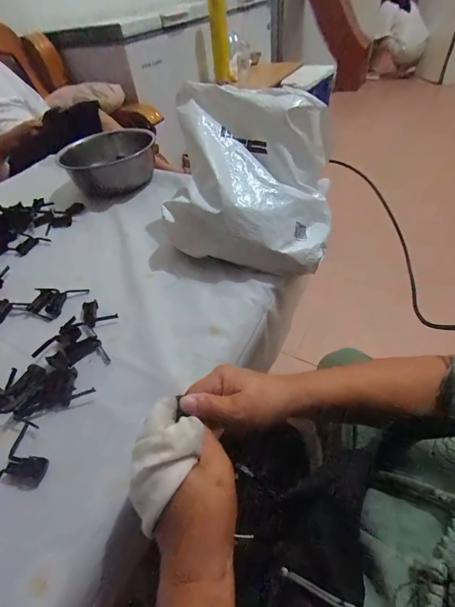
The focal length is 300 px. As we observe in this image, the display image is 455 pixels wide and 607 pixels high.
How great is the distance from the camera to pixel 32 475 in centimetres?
31.8

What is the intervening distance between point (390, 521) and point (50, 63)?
2.016m

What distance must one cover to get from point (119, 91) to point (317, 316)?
1324 mm

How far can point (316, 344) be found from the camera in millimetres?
1162

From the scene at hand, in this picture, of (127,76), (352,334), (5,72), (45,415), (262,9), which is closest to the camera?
(45,415)

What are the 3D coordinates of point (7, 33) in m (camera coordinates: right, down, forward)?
(-0.990, -1.212, 1.329)

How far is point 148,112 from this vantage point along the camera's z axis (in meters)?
1.335

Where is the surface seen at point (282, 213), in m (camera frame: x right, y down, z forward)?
(0.085, -0.141, 0.461)

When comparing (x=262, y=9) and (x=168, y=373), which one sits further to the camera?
(x=262, y=9)

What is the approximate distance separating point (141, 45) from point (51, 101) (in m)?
0.513

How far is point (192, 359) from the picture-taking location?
1.330 ft

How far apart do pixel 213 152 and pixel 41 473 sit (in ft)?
1.581

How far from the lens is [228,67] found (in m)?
1.675

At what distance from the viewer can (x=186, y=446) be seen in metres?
0.217

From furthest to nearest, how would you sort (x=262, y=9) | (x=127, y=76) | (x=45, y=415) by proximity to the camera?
(x=262, y=9), (x=127, y=76), (x=45, y=415)

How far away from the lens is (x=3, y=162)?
1152 millimetres

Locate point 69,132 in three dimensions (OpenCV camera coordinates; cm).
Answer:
(-60.5, -65.5, 113.3)

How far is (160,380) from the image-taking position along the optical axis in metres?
0.389

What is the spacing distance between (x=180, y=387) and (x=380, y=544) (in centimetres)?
24.9

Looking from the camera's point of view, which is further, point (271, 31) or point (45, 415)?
point (271, 31)

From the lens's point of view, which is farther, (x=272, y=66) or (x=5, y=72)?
(x=272, y=66)

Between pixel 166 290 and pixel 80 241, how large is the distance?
274mm

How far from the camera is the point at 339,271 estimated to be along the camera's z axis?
94.5 cm
